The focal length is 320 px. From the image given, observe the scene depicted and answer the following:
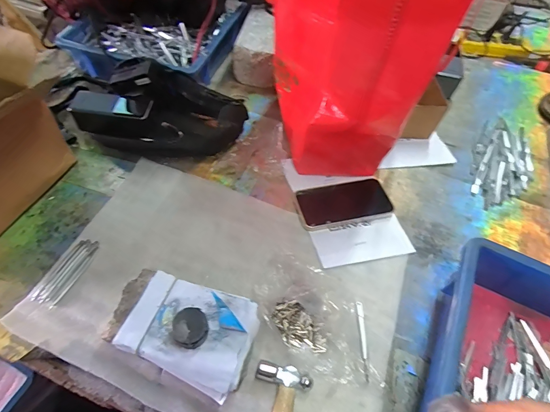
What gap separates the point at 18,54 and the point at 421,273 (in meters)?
0.62

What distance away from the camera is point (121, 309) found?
352 mm

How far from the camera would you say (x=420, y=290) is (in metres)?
0.45

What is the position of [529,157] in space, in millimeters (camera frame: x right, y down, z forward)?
(436, -83, 592)

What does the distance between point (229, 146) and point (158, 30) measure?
0.834ft

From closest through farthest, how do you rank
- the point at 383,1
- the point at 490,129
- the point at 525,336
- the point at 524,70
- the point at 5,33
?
the point at 383,1, the point at 5,33, the point at 525,336, the point at 490,129, the point at 524,70

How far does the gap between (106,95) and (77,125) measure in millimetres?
79

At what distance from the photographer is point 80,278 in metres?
0.41

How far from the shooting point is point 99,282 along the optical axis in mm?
407

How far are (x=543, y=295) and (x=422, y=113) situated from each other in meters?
0.33

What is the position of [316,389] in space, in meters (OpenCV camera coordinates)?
(0.045, 0.207, 0.365)

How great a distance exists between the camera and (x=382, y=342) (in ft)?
1.32

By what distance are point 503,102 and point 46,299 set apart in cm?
87.6

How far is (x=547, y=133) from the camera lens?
2.118 ft

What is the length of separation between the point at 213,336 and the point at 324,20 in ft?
1.17

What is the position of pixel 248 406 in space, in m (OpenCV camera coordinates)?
(-0.029, 0.220, 0.349)

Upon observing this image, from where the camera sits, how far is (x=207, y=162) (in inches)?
21.18

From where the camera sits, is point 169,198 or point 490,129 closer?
point 169,198

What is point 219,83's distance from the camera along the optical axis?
0.66m

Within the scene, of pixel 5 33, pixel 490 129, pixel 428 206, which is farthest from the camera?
pixel 490 129

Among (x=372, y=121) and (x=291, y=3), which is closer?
(x=291, y=3)

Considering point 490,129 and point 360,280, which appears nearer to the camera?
point 360,280

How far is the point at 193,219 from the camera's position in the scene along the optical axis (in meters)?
0.47
